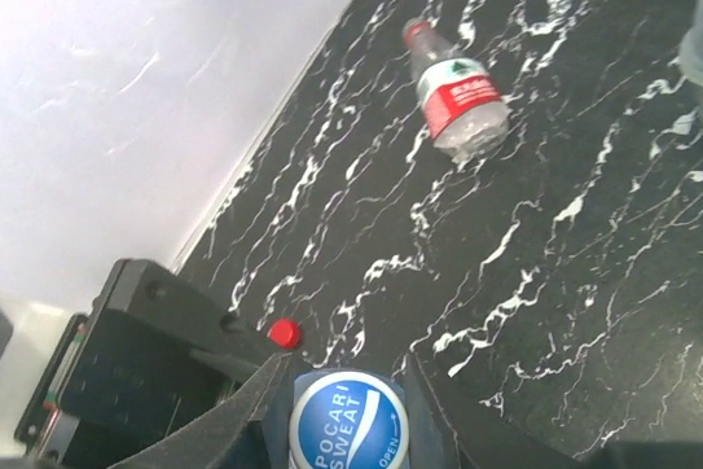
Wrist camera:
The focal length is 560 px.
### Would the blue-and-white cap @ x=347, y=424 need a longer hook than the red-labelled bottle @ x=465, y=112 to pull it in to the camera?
no

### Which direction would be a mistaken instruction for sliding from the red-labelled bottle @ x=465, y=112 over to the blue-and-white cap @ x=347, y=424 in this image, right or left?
right

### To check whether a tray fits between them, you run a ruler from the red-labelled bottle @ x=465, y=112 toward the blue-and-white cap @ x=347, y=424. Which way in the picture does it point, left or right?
left

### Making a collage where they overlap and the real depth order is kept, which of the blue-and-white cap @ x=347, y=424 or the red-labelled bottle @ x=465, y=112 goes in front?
the blue-and-white cap

